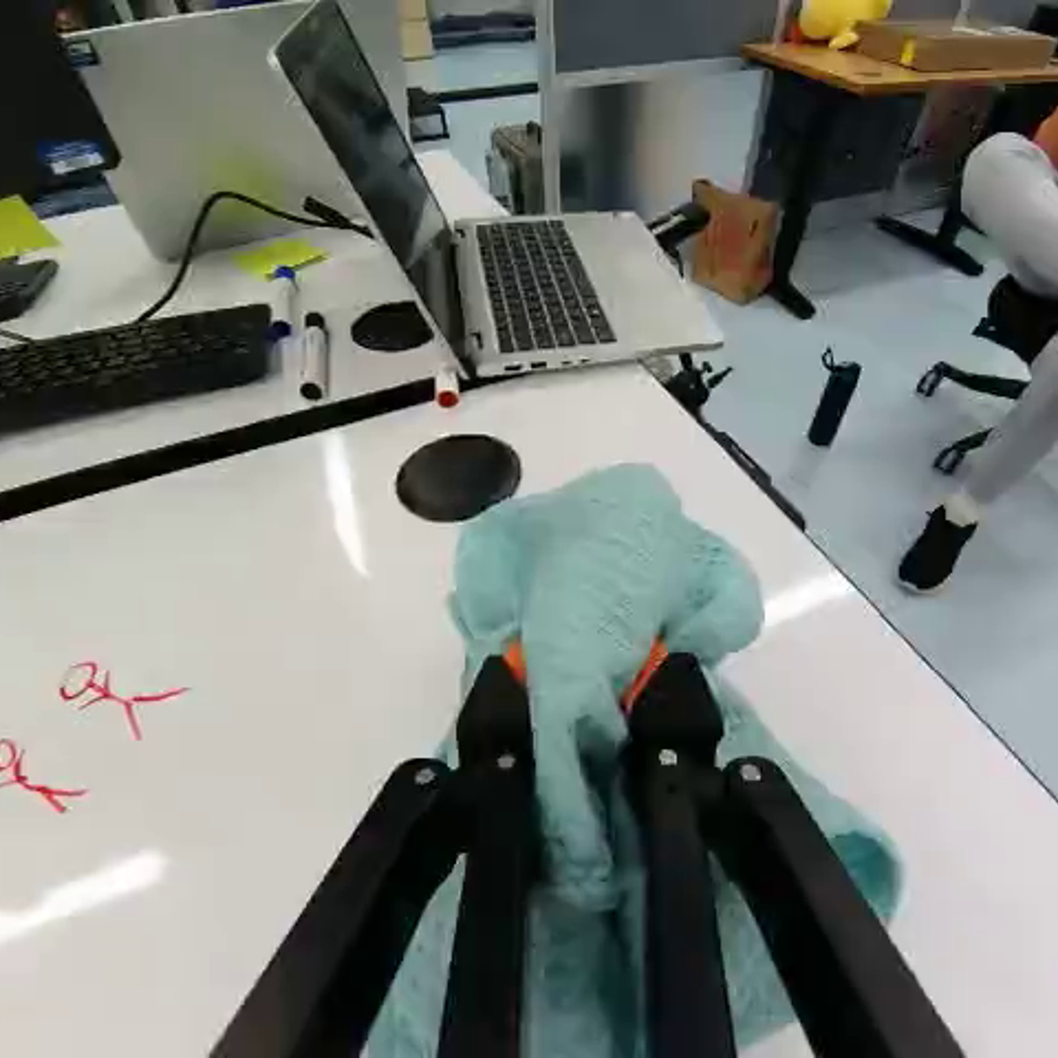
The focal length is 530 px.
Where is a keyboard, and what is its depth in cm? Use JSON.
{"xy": [545, 303], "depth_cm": 50.4}
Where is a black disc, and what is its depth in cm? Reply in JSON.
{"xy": [457, 474], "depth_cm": 38.2}
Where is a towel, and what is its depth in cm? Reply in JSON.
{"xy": [585, 571], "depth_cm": 13.2}
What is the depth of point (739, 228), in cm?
191.4
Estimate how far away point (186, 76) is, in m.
0.466
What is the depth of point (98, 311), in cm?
53.0
